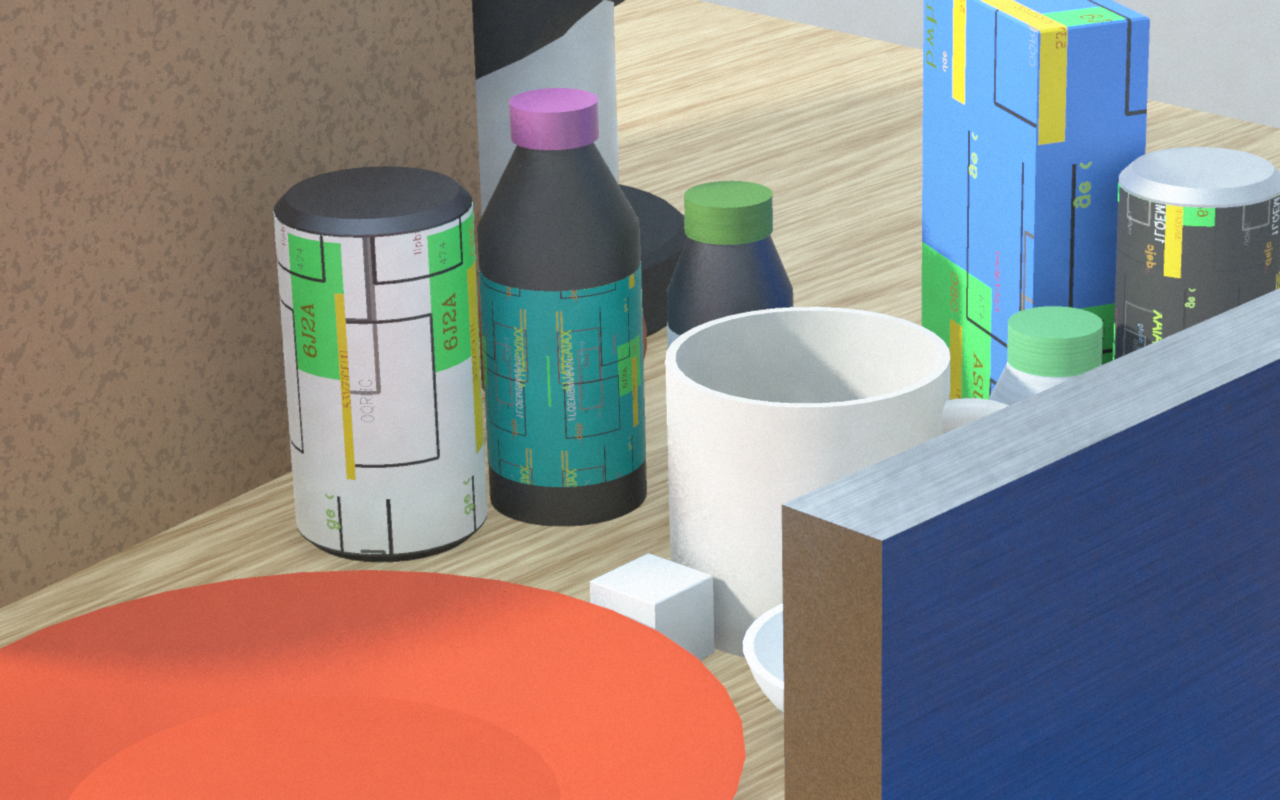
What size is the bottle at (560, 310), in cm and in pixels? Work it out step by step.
Actual size: about 15.1 cm
Opposite edges: (553, 88), (568, 526)
Size in pixels = sqrt((568 - 553)^2 + (526 - 88)^2) = 438 px
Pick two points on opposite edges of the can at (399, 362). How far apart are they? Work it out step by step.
Actual size: about 6.5 cm
Opposite edges: (285, 369), (479, 358)
Size in pixels = sqrt((479 - 285)^2 + (369 - 358)^2) = 194 px
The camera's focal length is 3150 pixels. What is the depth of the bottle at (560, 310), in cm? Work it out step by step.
Depth = focal length * actual size / size in pixels = 3150 * 15.1 / 438 = 108.6 cm
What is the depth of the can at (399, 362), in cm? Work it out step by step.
Depth = focal length * actual size / size in pixels = 3150 * 6.5 / 194 = 105.5 cm
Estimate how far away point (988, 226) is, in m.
1.06
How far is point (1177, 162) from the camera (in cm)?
101.3
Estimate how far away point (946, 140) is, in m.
1.08
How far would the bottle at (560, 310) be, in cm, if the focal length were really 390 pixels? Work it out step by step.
Depth = focal length * actual size / size in pixels = 390 * 15.1 / 438 = 13.4 cm
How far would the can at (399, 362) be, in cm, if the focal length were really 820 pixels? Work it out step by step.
Depth = focal length * actual size / size in pixels = 820 * 6.5 / 194 = 27.5 cm
